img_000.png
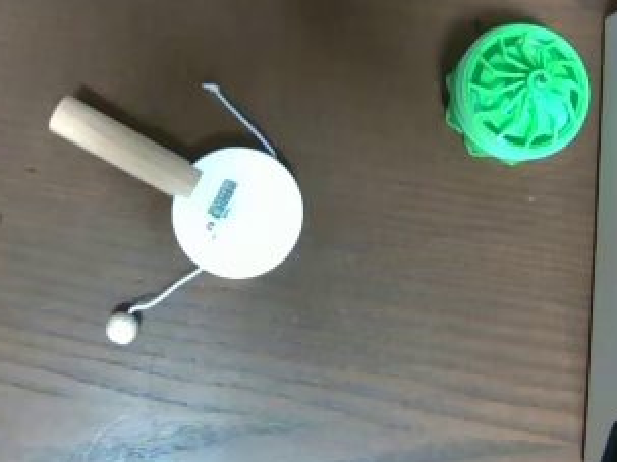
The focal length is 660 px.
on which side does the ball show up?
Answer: Left
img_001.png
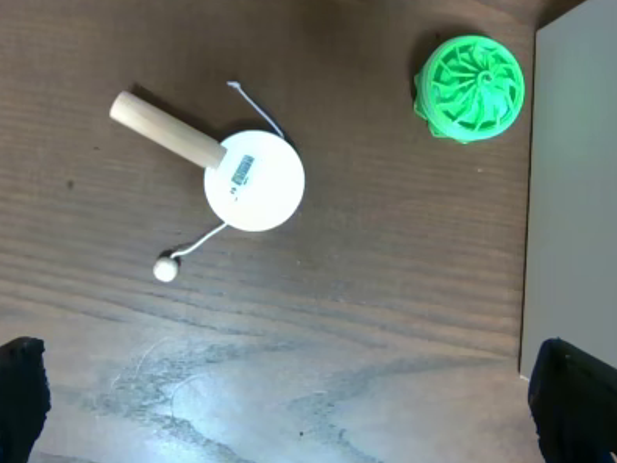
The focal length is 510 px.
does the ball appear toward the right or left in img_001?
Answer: Right
